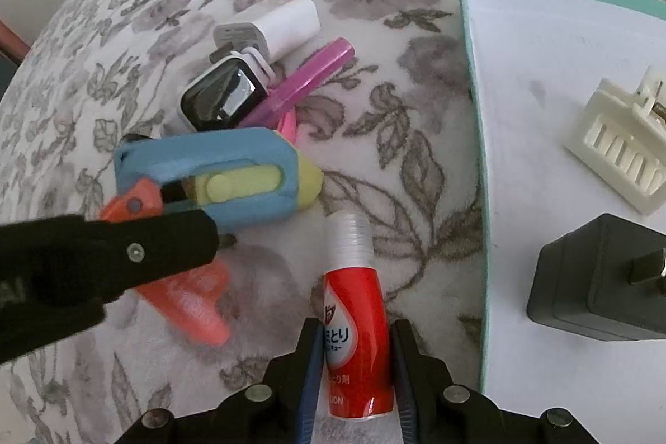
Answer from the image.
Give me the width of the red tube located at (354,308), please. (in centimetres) Around 2.1 centimetres across.
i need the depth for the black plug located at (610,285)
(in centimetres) Estimated at 6.7 centimetres.
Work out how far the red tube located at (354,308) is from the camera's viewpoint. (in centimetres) It's about 11.1 centimetres away.
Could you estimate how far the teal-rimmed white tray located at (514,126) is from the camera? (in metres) 0.132 metres, roughly.
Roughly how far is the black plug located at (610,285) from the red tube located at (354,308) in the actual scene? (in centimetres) My estimate is 7.8 centimetres.
